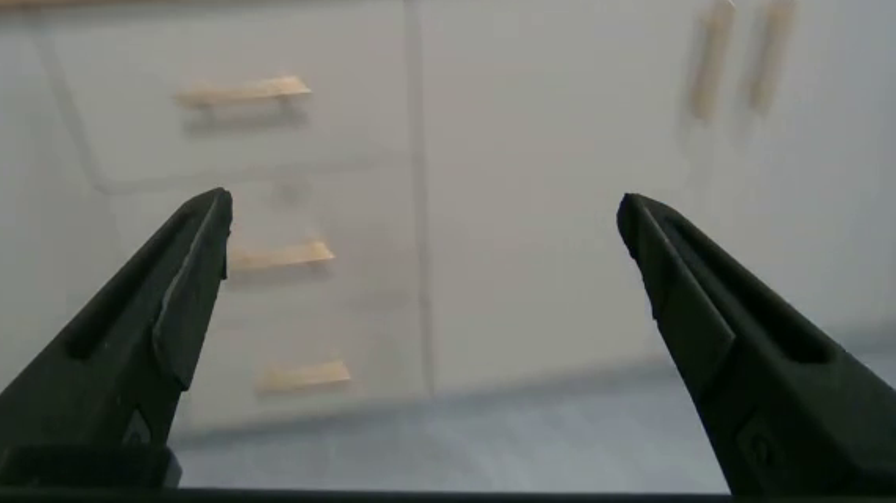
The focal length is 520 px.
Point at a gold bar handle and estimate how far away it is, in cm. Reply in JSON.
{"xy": [283, 87], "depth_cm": 61.3}
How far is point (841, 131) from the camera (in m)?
0.76
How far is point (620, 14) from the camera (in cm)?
63.3
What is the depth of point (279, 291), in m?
0.75
